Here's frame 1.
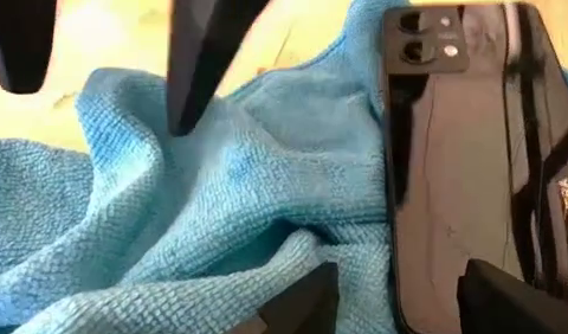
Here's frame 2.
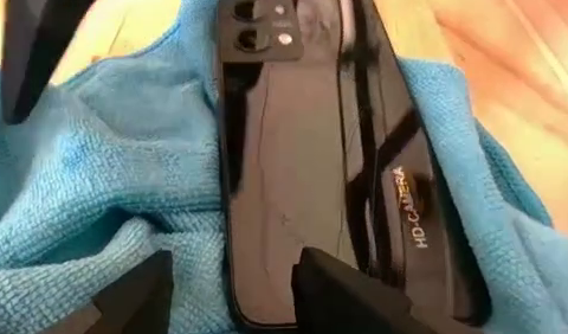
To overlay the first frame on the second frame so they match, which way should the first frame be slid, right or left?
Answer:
Left
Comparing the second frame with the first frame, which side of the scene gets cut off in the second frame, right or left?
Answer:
Left
